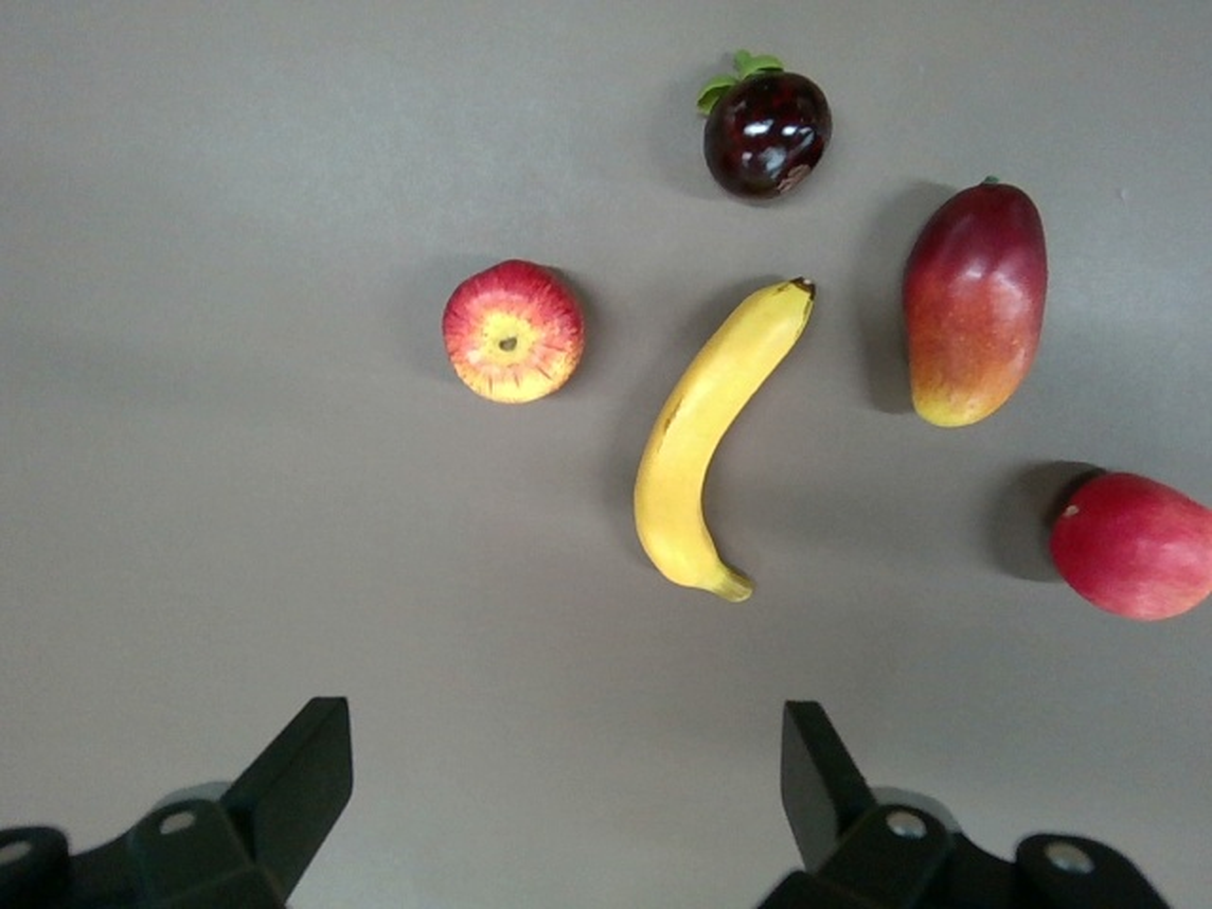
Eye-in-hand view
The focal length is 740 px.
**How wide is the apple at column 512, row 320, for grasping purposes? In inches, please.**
~2.7 inches

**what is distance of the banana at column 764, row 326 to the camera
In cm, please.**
~37.9 centimetres

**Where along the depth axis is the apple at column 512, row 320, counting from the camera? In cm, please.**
~35.7 centimetres

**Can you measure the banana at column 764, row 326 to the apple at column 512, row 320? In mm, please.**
~129 millimetres

